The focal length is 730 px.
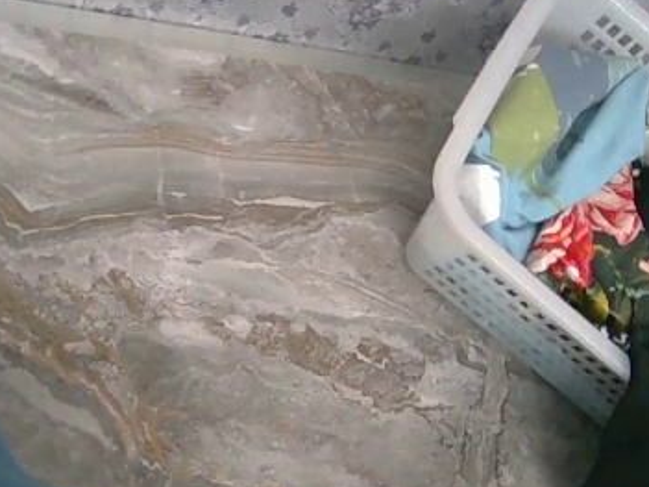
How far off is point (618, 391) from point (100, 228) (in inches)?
12.69

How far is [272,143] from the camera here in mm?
487

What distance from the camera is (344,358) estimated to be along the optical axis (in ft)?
1.473

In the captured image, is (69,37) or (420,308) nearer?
(69,37)

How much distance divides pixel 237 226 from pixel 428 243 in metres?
0.117

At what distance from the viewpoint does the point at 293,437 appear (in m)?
0.413

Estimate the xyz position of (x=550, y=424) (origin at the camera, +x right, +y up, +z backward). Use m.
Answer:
(0.153, -0.124, -0.500)

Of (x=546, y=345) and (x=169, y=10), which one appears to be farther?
(x=169, y=10)

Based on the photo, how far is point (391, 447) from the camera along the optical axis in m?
0.439

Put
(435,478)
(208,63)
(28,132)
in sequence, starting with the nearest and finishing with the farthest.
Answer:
1. (28,132)
2. (435,478)
3. (208,63)

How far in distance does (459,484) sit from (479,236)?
0.165 meters

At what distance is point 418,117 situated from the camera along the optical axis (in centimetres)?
55.6

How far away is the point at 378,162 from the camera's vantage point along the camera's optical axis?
521 mm

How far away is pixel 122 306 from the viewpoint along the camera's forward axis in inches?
15.65

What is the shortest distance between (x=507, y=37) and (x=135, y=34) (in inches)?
9.19

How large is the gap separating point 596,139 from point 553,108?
35 mm

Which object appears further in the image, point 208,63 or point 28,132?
point 208,63

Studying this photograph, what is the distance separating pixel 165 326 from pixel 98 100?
0.483ft

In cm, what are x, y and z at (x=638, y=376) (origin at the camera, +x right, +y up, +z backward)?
(16.6, -7.1, -39.6)

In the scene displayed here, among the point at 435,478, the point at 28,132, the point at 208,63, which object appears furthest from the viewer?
the point at 208,63

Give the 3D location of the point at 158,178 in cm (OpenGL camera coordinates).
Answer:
(-10.2, 3.9, -43.9)

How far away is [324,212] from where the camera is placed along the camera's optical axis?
1.588 feet

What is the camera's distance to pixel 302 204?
0.479 m
